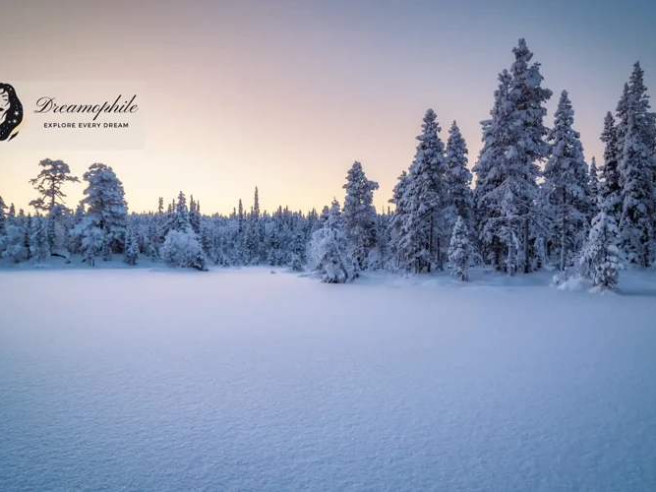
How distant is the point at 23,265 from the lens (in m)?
47.3

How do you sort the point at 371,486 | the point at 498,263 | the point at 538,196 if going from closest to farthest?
the point at 371,486 < the point at 538,196 < the point at 498,263

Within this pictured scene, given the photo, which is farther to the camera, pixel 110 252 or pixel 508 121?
pixel 110 252

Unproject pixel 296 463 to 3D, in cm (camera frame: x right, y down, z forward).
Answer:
(-34, 240, 404)

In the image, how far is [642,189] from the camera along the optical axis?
31.3 metres

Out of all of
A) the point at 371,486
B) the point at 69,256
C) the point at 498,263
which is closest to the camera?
the point at 371,486

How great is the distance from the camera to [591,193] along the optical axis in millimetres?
39102

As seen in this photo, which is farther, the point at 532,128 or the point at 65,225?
the point at 65,225

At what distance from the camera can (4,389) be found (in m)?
6.41

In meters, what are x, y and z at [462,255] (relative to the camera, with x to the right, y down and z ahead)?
(10.16, 0.70, 27.34)

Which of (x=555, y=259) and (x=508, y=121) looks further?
(x=555, y=259)

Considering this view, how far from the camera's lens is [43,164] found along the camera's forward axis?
53.9 metres

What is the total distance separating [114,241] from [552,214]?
54.7 metres

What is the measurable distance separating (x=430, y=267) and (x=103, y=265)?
4293 centimetres

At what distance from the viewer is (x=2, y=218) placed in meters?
54.8

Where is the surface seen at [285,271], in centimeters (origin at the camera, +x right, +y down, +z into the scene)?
(-627, 374, 5470)

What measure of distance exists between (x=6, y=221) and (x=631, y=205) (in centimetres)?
7730

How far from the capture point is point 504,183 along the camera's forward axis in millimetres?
27029

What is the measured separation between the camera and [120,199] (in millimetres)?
53919

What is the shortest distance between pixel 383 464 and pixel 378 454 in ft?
0.69

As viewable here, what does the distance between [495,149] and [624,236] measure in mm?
14253

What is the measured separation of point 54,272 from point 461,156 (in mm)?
45324

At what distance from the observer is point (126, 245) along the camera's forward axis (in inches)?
2056
